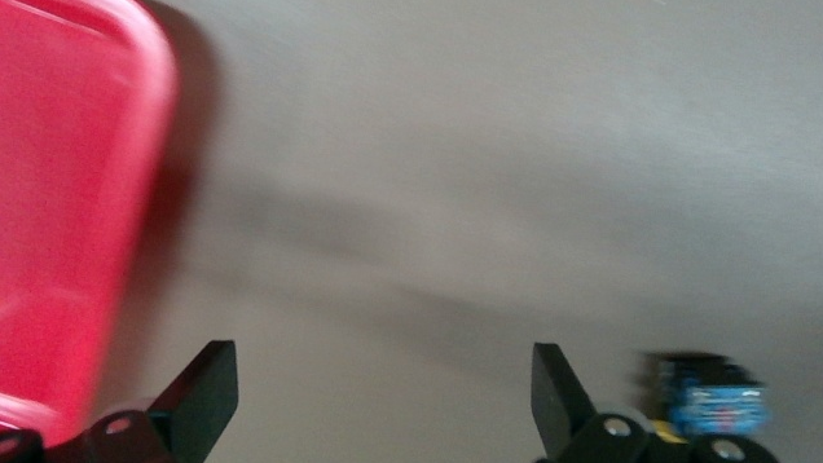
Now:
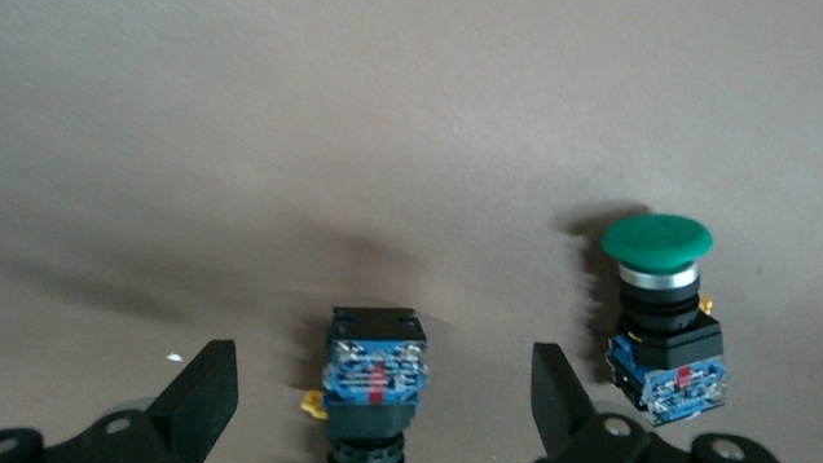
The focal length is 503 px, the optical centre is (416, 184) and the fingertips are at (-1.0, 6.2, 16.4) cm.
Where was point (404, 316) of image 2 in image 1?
[727, 363]
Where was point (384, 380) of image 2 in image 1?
[733, 417]
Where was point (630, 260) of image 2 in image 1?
out of view
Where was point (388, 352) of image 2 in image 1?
[735, 396]
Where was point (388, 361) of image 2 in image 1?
[736, 403]
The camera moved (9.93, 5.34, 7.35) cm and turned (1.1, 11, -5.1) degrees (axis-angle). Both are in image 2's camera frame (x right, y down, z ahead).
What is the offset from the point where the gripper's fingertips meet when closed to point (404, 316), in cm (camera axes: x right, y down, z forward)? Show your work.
In image 1: (727, 363)
Lens distortion: small
With the camera's turn undone = (727, 363) rotated by (-1.1, -11, 5.1) degrees = (593, 378)
Disparity in x = 593 − 404 = 189 px
Pixels from centre = 593 − 416 = 177 px
Depth = (focal length × move right − pixels from centre × move ahead) / disparity = (503 × 9.93 − 177 × 7.35) / 189 = (4994.79 − 1300.95) / 189 = 3693.84 / 189 = 19.5 cm
Right of the camera = (x − centre x) × depth / focal length = (404 − 416) × 19.5 / 503 = -0.5 cm
Down from the camera = (y − centre y) × depth / focal length = (316 − 184) × 19.5 / 503 = 5.1 cm
From the fingertips = (right, down, depth) − fingertips = (-0.5, 5.1, 19.5) − (-1.0, 6.2, 16.4) = (0.5, -1.1, 3.1) cm
If I closed now, would that point be between the fingertips? no
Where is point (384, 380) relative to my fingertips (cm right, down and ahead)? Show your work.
In image 1: (733, 417)
Lens distortion: small
With the camera's turn undone = (733, 417) rotated by (-1.1, -11, 5.1) degrees = (594, 428)
Disparity in x = 594 − 384 = 210 px
Pixels from centre = 594 − 416 = 178 px
Depth = (focal length × move right − pixels from centre × move ahead) / disparity = (503 × 9.93 − 178 × 7.35) / 210 = (4994.79 − 1308.3) / 210 = 3686.49 / 210 = 17.6 cm
Right of the camera = (x − centre x) × depth / focal length = (384 − 416) × 17.6 / 503 = -1.1 cm
Down from the camera = (y − centre y) × depth / focal length = (380 − 184) × 17.6 / 503 = 6.9 cm
From the fingertips = (right, down, depth) − fingertips = (-1.1, 6.9, 17.6) − (-1.0, 6.2, 16.4) = (-0.1, 0.7, 1.2) cm
If I closed now, would that point be between the fingertips? maybe
